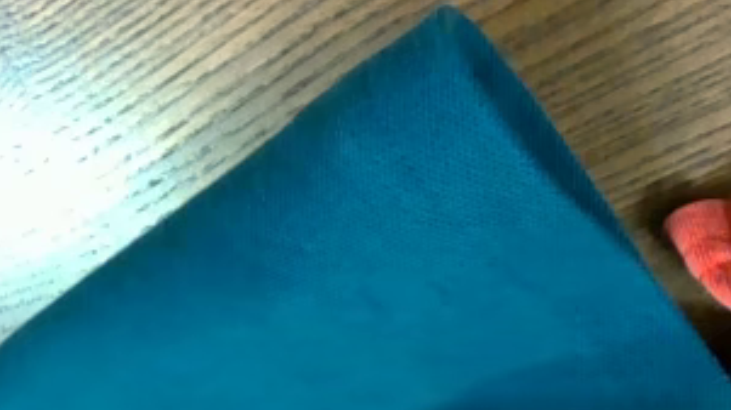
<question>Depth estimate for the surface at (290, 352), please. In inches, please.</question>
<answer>6.5</answer>
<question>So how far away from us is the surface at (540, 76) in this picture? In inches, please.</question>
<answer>6.1</answer>
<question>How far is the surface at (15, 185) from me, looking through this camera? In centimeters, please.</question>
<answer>19.3</answer>
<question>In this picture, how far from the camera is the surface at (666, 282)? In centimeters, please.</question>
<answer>16.1</answer>
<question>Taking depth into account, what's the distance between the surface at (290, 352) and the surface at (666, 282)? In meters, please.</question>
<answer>0.081</answer>
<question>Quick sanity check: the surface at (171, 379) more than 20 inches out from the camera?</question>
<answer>no</answer>
